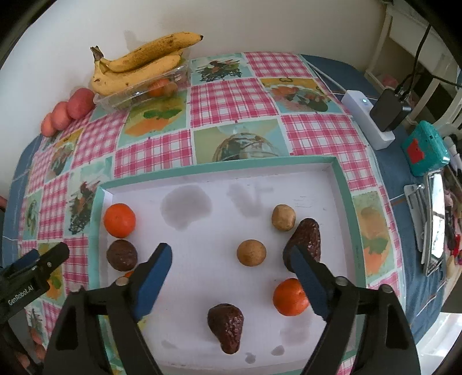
If I drew a straight line from the dark wrinkled round fruit seen at <121, 254> to the dark pear-shaped fruit seen at <227, 327>, how long would it be? No need to be exact. Tell me briefly.
~12 cm
the small tan fruit seen at <251, 252>, width
No need to be exact. Tell me briefly.
Around 3 cm across.
how far the small tan fruit seen at <251, 252> from the teal-rimmed white tray seen at <343, 185>
No need to be exact. Answer in a sentence.
They're about 12 cm apart.
Which is closest to the camera between the teal-rimmed white tray and the orange? Tell me briefly.
The orange.
